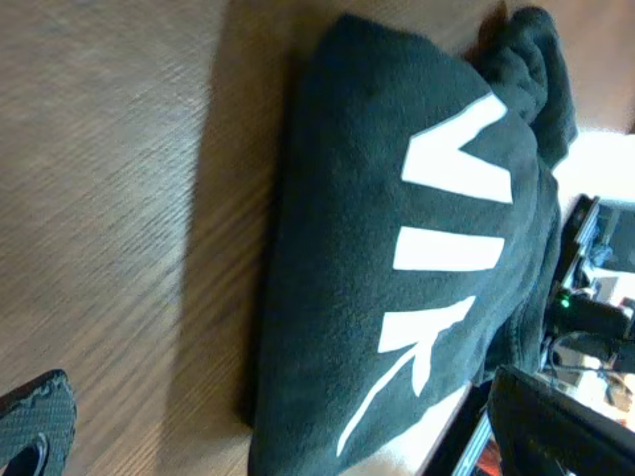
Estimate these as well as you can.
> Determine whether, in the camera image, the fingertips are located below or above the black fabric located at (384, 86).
below
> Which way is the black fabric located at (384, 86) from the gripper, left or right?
right
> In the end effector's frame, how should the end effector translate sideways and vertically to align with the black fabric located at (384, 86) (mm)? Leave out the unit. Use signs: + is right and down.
(31, -57)
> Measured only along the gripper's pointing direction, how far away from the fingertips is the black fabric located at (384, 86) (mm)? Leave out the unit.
66
